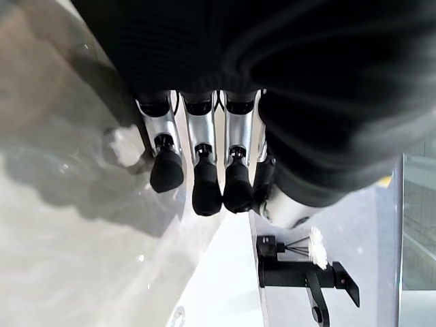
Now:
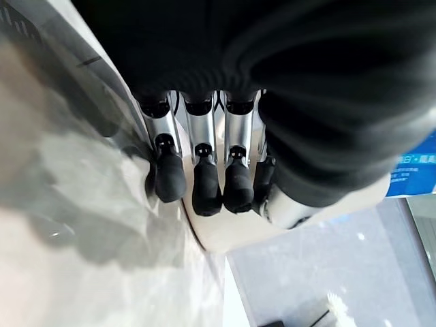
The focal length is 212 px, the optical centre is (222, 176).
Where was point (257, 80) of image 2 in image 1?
on the gripper
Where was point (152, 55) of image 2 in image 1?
on the gripper
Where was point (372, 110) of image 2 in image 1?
on the gripper
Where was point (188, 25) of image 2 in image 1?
on the gripper
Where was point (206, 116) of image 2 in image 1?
on the gripper
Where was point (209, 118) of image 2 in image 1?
on the gripper
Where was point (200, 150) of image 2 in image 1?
on the gripper
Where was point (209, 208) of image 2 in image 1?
on the gripper
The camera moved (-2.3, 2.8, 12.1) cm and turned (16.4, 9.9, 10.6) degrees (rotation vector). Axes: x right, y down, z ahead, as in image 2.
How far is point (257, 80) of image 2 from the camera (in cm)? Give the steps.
In image 1: it moves with the camera, so can't triangulate
Depth ≈ 6.1 cm
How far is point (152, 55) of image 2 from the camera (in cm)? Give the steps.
In image 1: it moves with the camera, so can't triangulate
Depth ≈ 6.3 cm
